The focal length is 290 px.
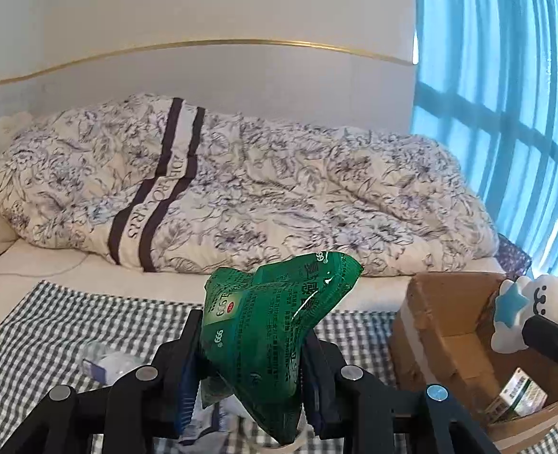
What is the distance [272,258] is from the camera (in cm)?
61.2

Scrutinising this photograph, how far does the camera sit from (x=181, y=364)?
0.075 meters

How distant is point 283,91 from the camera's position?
1.207m

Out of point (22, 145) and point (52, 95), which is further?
point (52, 95)

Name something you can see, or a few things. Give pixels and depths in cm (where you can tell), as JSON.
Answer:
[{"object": "crumpled green foil packet", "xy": [272, 336], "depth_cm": 8.1}, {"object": "checked cloth", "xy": [66, 326], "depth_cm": 41.7}, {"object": "flowered duvet", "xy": [239, 188], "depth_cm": 85.4}, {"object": "open cardboard box", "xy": [444, 332]}, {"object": "figurine", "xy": [531, 307]}, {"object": "small green-and-white carton", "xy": [518, 394]}]

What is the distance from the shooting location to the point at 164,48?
1092 millimetres

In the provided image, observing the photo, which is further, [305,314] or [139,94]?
[139,94]

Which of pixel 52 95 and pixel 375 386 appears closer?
pixel 375 386

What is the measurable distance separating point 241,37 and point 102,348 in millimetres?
1265

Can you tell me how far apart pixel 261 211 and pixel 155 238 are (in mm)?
268

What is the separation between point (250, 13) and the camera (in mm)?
1047

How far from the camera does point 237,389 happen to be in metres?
0.082

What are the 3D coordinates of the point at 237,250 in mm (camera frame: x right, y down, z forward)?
(-88, 51, 619)

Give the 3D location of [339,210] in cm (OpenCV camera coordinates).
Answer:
(15.7, -4.3, 75.4)

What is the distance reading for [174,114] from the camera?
88.5 centimetres

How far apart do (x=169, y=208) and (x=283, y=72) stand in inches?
32.92

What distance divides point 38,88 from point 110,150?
1.005 m

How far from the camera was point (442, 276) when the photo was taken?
40.7 cm
